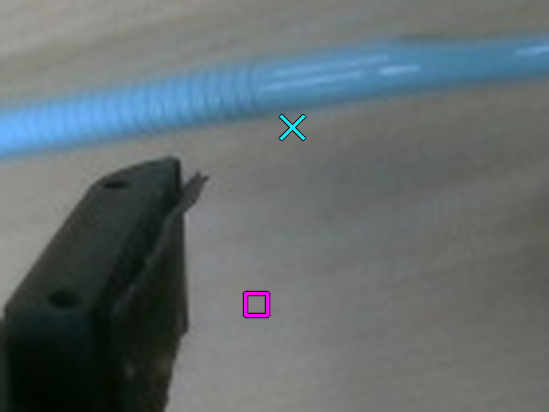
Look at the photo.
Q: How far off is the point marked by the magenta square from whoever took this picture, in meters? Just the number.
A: 0.136
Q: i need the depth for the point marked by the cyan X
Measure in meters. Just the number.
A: 0.122
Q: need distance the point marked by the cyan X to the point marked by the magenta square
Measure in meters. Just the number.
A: 0.031
